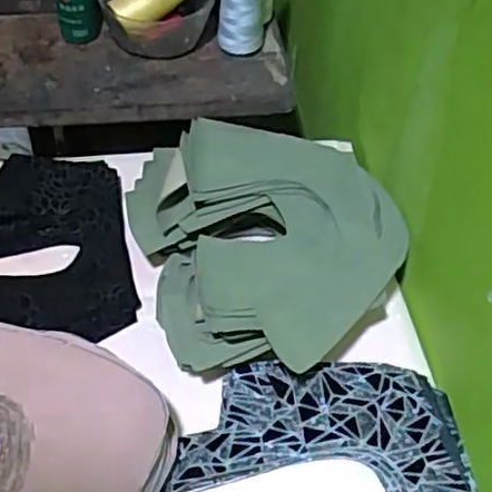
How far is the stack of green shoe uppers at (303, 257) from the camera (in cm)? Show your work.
Endpoints: (130, 230), (408, 232)
Real size ≈ 20.6 cm
Size in the image = √((408 − 130)² + (232 − 230)²) = 278 px
Focal length ≈ 700 px
Depth = focal length × real size ÷ size in the image = 700 × 20.6 ÷ 278 = 51.9 cm
